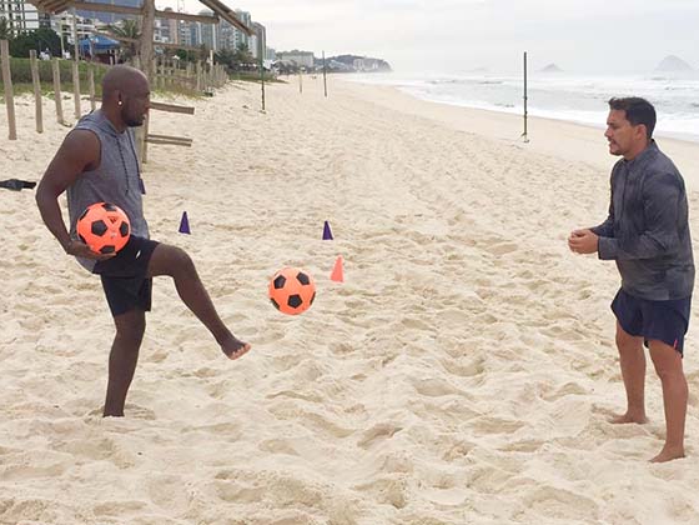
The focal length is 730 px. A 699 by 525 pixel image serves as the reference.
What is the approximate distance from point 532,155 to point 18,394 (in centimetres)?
1407

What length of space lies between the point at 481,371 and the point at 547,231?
439 centimetres

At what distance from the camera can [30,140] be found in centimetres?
1274

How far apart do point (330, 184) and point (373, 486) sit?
8813 millimetres

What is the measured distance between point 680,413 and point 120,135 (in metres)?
3.02

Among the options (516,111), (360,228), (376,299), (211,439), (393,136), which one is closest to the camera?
(211,439)

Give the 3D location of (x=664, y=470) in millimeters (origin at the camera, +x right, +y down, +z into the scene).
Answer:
(1506, 993, 3453)

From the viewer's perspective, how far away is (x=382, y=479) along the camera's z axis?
10.9 feet

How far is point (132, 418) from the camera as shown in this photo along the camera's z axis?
12.9 ft

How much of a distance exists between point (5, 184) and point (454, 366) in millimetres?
6702

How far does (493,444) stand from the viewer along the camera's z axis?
12.2ft

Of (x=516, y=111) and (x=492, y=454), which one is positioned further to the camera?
(x=516, y=111)

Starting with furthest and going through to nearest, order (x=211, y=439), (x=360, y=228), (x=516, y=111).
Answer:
(x=516, y=111) → (x=360, y=228) → (x=211, y=439)

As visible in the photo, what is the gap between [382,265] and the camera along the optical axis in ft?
23.3

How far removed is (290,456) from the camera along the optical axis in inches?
140

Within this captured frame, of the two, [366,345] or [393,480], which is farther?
[366,345]

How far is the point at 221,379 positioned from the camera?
4.49 metres

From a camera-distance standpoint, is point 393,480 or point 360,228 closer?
point 393,480

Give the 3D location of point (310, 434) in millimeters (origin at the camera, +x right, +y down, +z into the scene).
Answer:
(-203, 887, 3784)

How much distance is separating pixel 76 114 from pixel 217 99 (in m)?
14.0

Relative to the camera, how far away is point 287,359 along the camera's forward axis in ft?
15.7

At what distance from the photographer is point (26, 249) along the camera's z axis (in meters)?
6.94

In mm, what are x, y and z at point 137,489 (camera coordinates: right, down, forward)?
(-921, 987, 3206)
